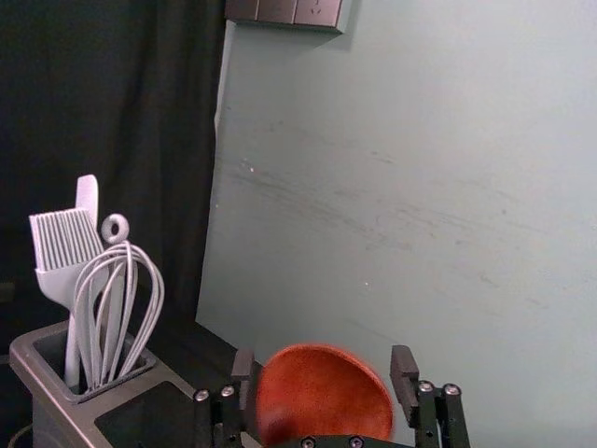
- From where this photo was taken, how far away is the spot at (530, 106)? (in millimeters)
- 528mm
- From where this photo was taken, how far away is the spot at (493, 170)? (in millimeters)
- 566mm
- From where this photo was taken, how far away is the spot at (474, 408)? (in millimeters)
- 639mm
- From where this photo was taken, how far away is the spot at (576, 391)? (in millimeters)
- 555mm
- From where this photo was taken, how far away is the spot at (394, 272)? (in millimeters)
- 677mm
